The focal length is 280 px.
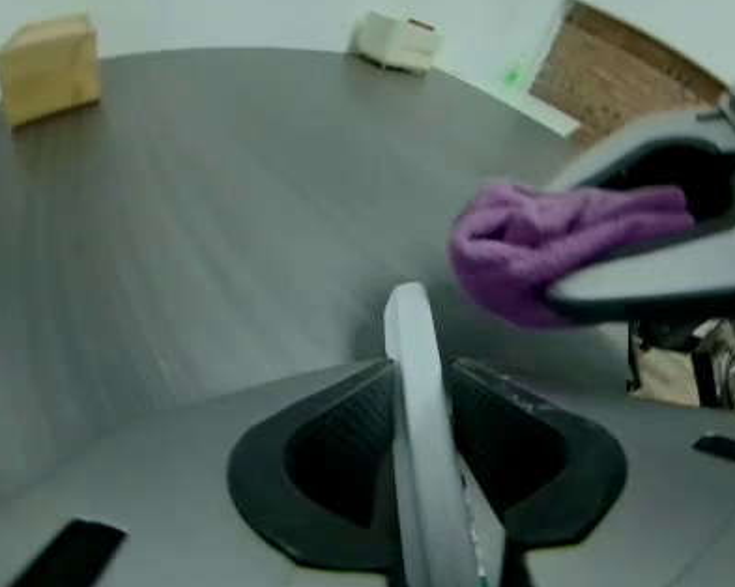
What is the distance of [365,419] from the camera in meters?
0.090

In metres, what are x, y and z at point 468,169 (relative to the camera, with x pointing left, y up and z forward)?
(-0.123, 0.151, 0.306)

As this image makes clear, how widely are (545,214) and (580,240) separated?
0.016 m

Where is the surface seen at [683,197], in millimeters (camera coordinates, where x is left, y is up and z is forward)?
(-114, 28, 59)

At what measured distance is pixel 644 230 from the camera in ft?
0.222

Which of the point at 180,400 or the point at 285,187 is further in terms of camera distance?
the point at 285,187

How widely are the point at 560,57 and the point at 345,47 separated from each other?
1.484m

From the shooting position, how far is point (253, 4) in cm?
37.6

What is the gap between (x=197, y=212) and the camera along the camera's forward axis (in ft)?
0.579

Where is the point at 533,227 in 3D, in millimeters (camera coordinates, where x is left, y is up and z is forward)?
(-55, 20, 81)

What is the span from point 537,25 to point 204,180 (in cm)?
183.7

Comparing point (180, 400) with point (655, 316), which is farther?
point (180, 400)

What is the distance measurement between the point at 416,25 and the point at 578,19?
56.99 inches

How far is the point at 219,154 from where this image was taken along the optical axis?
21.7 centimetres

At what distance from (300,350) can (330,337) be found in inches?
0.64

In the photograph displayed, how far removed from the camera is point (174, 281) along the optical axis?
0.482 feet

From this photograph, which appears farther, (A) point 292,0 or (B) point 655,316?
(A) point 292,0

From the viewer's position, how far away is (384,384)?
0.103 metres

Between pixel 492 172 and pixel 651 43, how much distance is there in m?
1.789

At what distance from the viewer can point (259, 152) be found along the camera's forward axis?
23.1 centimetres

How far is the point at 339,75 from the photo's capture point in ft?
1.444

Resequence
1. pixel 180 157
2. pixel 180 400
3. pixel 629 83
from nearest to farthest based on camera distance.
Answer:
pixel 180 400
pixel 180 157
pixel 629 83

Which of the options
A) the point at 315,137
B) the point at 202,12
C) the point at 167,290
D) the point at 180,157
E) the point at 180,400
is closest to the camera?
the point at 180,400
